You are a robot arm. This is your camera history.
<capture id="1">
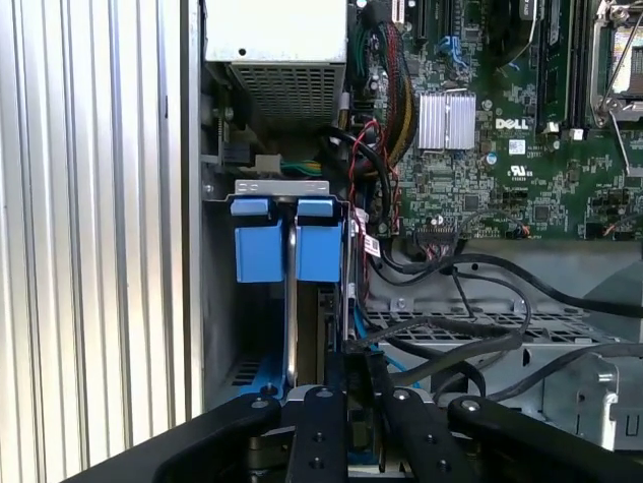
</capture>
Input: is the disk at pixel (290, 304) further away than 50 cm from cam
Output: No
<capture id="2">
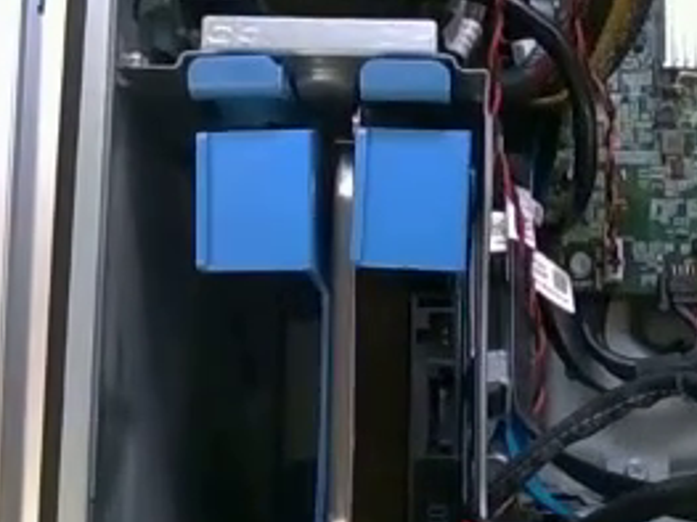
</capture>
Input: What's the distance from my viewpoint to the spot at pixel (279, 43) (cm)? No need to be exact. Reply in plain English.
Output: 20 cm from the camera.
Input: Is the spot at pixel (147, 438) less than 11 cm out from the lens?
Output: No
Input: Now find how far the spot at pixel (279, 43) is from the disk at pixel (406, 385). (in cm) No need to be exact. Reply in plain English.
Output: I'd say 7 cm.
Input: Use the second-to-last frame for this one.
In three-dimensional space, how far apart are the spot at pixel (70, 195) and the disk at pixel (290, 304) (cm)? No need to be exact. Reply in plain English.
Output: Looks like 26 cm.
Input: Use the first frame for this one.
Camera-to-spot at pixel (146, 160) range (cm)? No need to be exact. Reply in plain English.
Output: It's 34 cm away.
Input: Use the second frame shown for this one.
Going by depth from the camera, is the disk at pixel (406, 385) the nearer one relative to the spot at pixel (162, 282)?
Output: Yes
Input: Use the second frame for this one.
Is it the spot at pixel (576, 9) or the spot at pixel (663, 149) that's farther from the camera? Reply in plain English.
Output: The spot at pixel (663, 149) is more distant.
